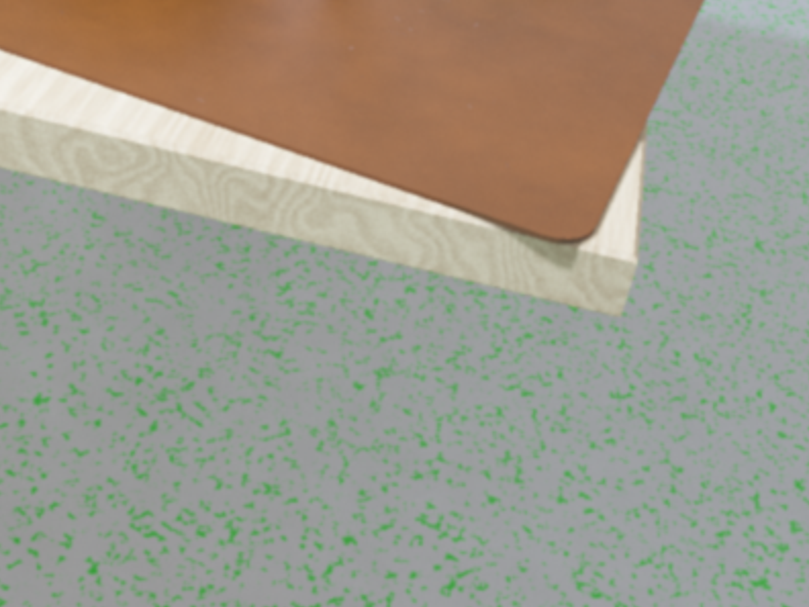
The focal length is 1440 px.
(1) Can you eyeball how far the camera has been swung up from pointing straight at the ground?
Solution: ~52 degrees
